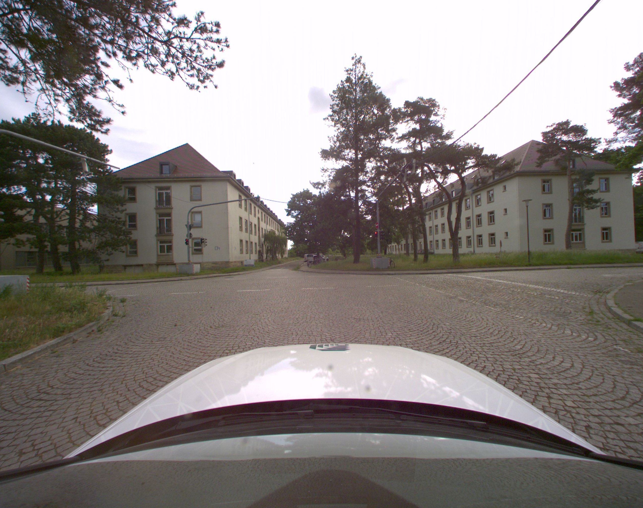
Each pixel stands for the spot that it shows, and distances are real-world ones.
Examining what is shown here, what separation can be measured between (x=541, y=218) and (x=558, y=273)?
25.8 meters

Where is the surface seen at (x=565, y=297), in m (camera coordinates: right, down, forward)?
(7.77, 1.44, 7.79)

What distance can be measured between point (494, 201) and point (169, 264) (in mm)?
48626

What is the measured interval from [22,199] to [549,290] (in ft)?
133

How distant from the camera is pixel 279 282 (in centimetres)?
1409

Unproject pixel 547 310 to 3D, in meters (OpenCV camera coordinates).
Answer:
(5.85, 1.51, 6.36)

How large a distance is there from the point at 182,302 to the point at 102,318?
2.50 metres

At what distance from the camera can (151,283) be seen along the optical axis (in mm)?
17281

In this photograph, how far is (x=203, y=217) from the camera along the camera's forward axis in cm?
3166

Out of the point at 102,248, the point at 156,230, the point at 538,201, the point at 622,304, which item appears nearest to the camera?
the point at 622,304

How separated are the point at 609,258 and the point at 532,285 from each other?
1867cm

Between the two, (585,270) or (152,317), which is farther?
(585,270)

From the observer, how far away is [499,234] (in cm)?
3731

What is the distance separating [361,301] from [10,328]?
7950 millimetres

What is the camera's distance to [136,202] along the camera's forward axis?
31289mm

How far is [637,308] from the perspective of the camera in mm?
5801

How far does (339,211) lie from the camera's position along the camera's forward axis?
24679mm

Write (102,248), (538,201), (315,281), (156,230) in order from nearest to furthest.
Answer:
(315,281), (102,248), (156,230), (538,201)

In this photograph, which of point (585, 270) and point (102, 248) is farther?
point (102, 248)

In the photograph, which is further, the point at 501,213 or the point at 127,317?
the point at 501,213

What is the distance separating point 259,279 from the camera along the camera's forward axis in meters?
16.6

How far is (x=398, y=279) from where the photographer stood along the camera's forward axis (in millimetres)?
13624

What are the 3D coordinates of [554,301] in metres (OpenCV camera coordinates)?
(6.98, 1.46, 7.36)
